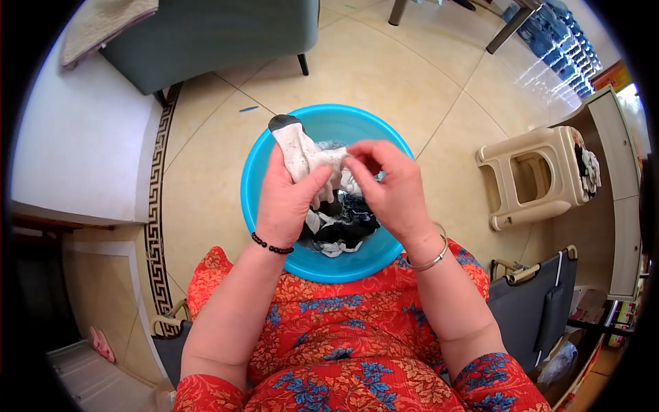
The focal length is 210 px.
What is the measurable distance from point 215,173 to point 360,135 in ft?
1.970

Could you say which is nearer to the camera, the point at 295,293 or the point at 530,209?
the point at 295,293

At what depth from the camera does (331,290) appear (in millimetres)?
396

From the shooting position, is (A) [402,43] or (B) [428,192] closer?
(B) [428,192]

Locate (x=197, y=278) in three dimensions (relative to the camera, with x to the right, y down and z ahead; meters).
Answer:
(-0.223, 0.116, 0.280)

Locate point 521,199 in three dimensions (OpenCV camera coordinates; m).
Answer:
(0.903, -0.038, 0.720)

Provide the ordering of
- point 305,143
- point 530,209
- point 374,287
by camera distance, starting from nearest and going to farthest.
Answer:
point 305,143 < point 374,287 < point 530,209

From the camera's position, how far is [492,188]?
755 millimetres

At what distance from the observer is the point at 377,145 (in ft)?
0.709

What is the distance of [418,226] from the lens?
0.703 feet

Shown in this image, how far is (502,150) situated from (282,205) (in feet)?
2.914

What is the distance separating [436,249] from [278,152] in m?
0.219

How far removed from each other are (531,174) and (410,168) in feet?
3.875

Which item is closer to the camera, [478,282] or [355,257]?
[478,282]

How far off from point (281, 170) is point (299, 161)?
0.083 feet

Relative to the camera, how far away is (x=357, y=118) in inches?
16.17

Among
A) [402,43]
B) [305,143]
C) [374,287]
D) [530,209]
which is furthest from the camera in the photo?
[402,43]

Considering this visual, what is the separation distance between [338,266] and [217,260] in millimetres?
257

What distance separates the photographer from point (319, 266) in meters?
0.431

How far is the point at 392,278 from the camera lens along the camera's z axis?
37.8 cm

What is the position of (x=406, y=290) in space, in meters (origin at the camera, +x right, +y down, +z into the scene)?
(0.134, 0.155, 0.357)

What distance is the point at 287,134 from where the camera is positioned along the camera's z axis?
9.69 inches

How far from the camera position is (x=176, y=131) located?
726mm
